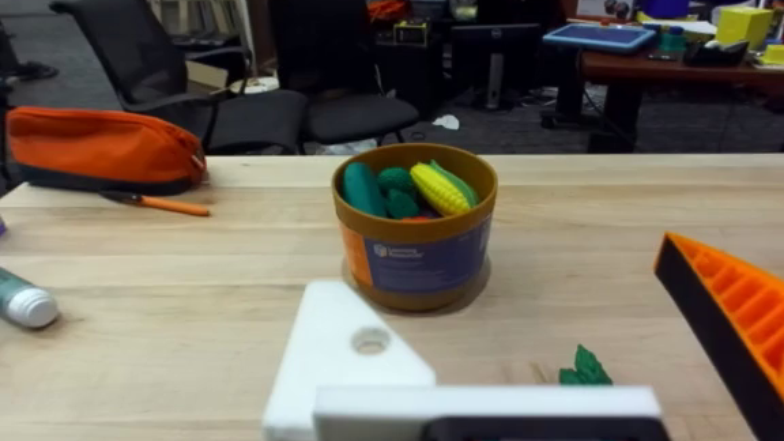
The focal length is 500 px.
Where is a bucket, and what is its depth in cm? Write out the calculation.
Pixel: (415, 259)
Edge pixels: (340, 227), (489, 227)
Size in pixels = 489 - 340 = 149 px
Physical size ≈ 11.8 cm
Distance from the camera = focal length × physical size / size in pixels = 500 × 11.8 / 149 = 39.6 cm
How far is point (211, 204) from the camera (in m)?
0.569
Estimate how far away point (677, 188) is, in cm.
59.8
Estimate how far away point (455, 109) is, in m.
3.372
